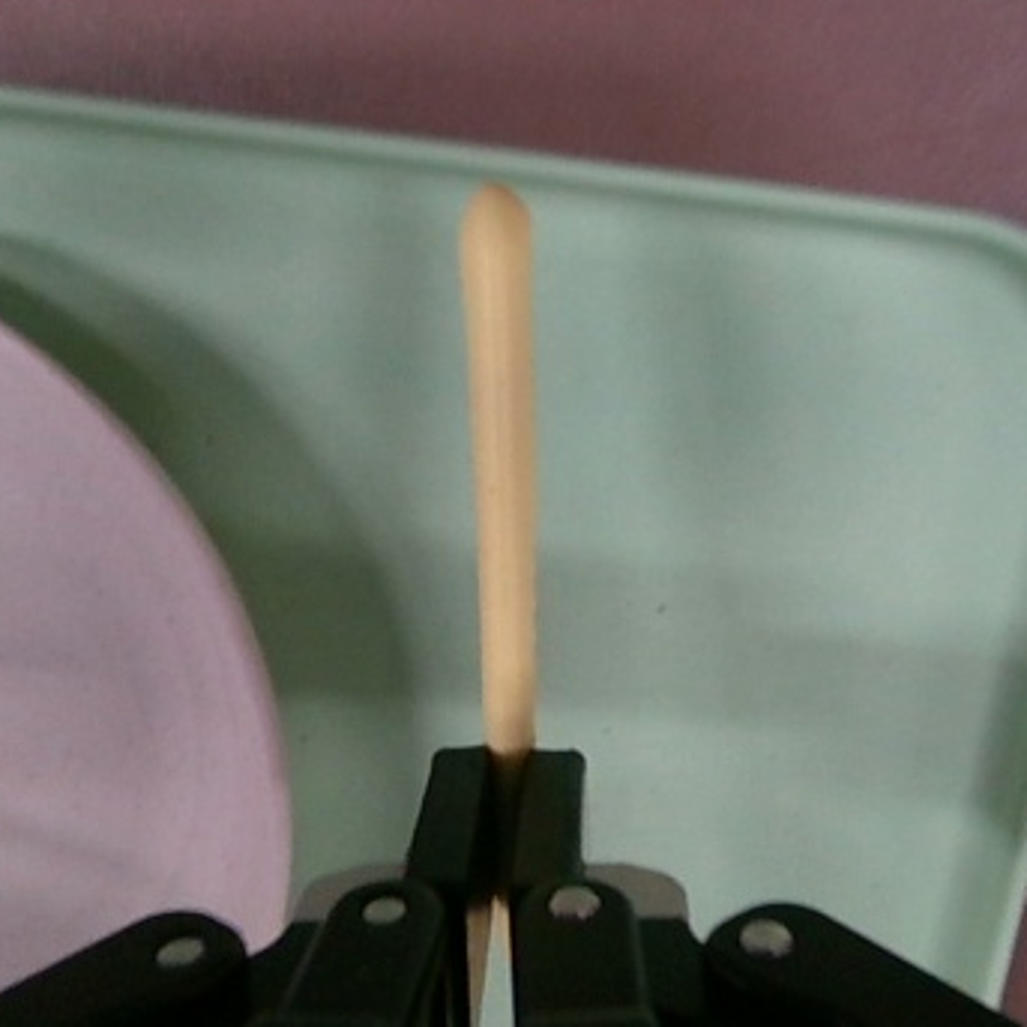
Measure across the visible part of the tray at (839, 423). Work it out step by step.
Actual size ≈ 11.6 cm
Edge pixels: (290, 746), (395, 142)
Size in the image = sqrt((395 - 290)^2 + (746 - 142)^2) = 613 px
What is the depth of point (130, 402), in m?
0.212
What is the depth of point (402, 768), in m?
0.221
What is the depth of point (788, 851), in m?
0.217
